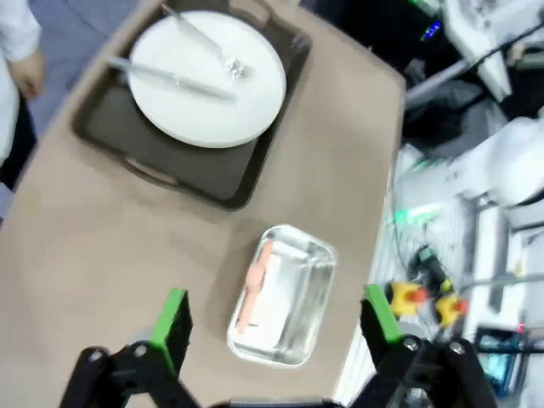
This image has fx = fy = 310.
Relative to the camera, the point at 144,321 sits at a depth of 0.374 metres.
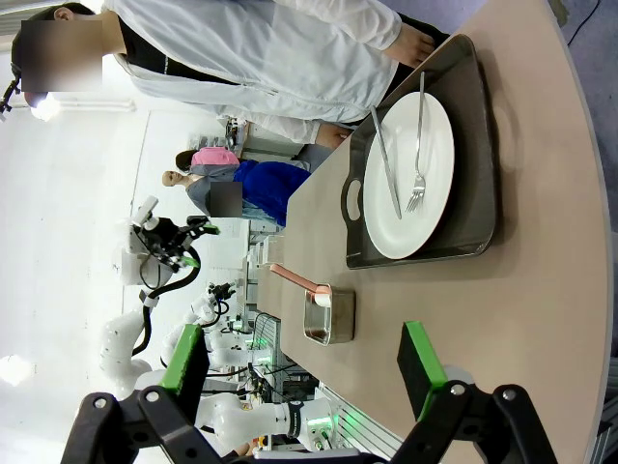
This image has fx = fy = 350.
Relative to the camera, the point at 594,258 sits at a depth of 0.228 metres.
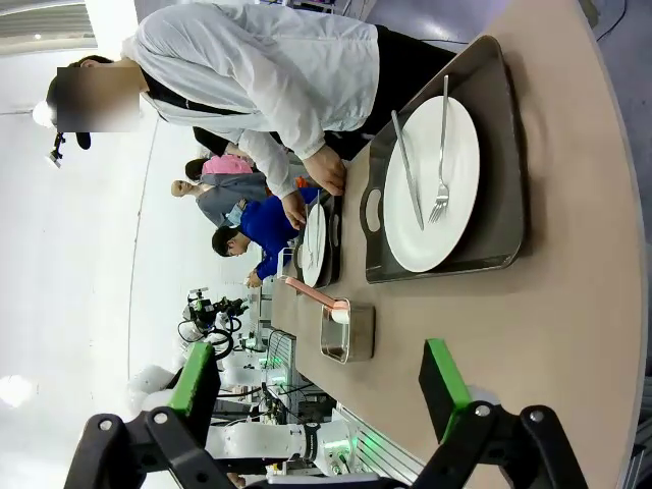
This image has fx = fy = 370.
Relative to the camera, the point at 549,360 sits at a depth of 0.298 metres.
